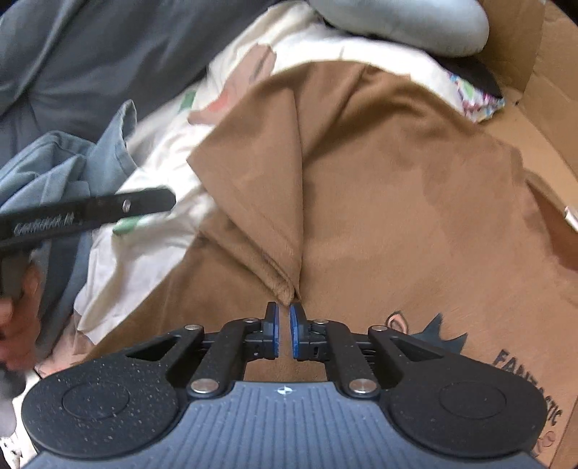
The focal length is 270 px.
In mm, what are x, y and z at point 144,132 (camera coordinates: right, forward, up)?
(-214, 346, 167)

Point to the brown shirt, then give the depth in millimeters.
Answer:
(379,187), 207 millimeters

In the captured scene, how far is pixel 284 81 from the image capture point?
228mm

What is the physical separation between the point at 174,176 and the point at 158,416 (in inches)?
10.34

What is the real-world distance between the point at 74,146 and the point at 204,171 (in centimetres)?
27.0

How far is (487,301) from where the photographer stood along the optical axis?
6.26 inches

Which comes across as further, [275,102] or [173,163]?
[173,163]

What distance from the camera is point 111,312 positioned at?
0.781ft

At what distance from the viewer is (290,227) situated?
0.211m

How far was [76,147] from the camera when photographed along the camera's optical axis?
0.994ft

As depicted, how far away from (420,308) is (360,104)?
0.179 metres

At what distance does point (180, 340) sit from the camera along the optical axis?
3.01 inches

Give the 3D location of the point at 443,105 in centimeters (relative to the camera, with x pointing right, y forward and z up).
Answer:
(16.1, 21.2, 13.8)

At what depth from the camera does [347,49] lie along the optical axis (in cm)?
23.1

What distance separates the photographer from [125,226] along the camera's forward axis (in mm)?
231

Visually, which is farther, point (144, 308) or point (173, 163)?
point (173, 163)

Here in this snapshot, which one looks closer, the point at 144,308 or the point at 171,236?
the point at 144,308

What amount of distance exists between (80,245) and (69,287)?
54mm
